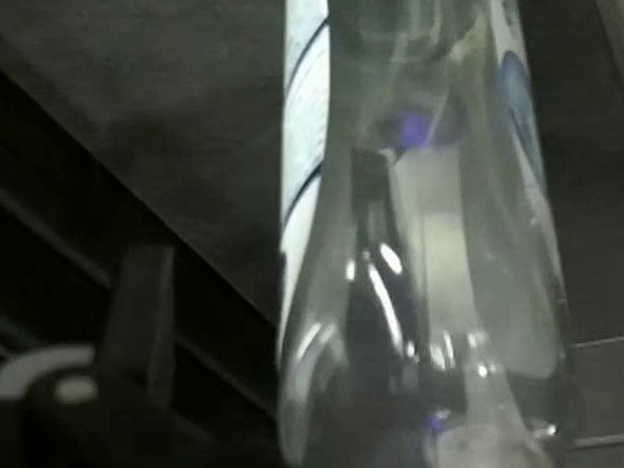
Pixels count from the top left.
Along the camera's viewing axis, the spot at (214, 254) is 42.6 centimeters out.
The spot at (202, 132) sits 35.4 centimeters from the camera.
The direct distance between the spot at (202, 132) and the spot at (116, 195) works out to 4.5 centimeters.
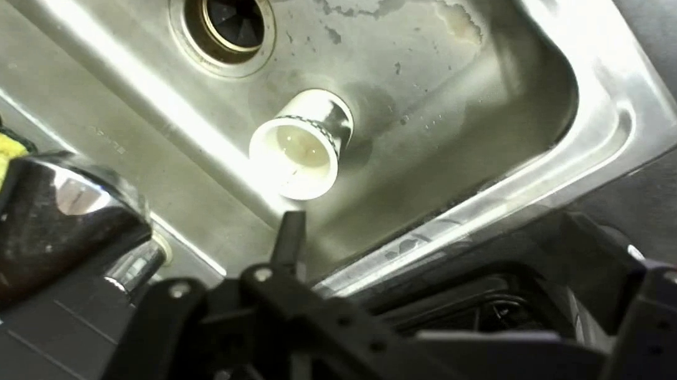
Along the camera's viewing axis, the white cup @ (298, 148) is 43.8 centimeters out.
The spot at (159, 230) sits 44.5 centimeters from the camera.
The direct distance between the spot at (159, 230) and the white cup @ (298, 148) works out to 15.6 centimeters.
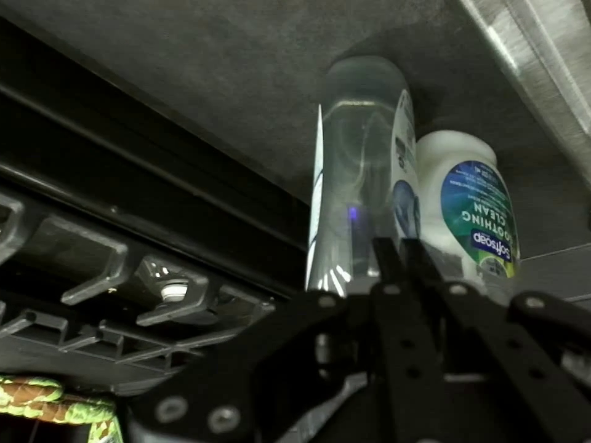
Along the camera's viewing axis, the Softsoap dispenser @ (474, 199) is 25.3 centimeters out.
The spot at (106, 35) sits 24.7 centimeters from the camera.
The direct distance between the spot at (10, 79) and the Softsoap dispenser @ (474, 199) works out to 25.3 centimeters.
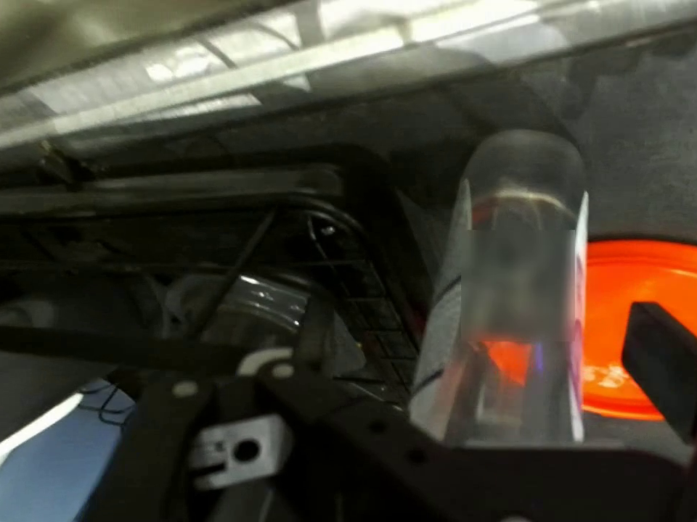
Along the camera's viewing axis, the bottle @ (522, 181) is 19.4 centimeters out.
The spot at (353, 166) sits 23.6 centimeters from the camera.
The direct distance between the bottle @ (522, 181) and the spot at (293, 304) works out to 10.7 centimeters.
